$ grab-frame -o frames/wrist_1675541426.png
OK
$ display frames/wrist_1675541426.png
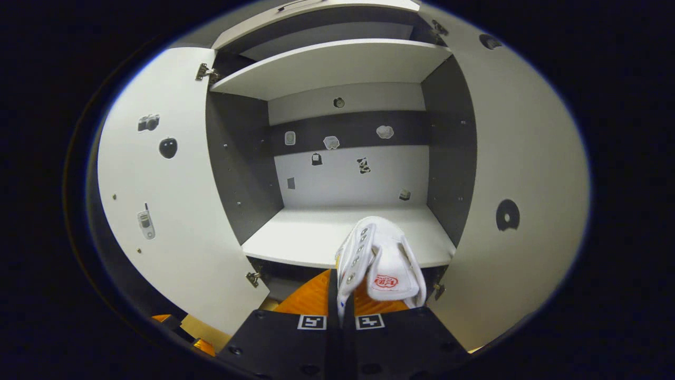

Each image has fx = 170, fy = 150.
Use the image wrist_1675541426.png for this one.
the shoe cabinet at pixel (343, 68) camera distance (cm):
29.3
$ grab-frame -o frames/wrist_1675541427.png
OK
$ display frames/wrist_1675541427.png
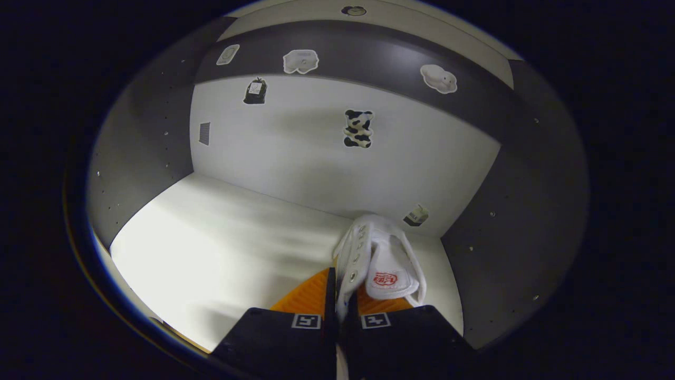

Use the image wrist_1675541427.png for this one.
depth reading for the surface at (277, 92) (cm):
16.7
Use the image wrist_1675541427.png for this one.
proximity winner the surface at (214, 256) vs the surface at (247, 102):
surface at (214, 256)
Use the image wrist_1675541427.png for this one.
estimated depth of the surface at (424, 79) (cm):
13.6
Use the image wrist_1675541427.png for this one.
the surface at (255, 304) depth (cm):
11.3
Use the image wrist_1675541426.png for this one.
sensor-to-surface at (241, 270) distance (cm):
31.8
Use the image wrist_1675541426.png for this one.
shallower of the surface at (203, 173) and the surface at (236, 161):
surface at (203, 173)
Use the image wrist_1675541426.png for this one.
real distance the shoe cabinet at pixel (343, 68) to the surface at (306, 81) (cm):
12.2
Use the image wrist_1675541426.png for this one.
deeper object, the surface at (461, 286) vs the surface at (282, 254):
surface at (282, 254)
